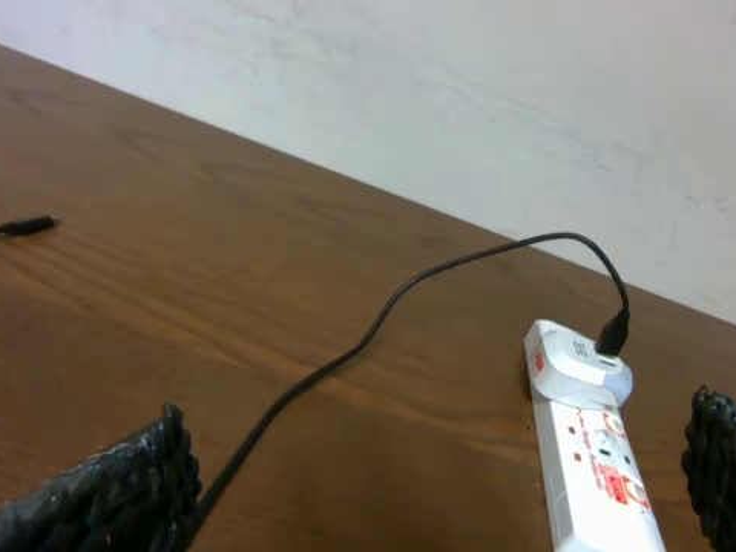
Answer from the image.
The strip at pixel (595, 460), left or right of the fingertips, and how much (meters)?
0.104 metres to the right
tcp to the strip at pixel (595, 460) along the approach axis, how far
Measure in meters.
0.165 metres
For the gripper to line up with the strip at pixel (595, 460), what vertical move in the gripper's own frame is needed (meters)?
0.167 metres down
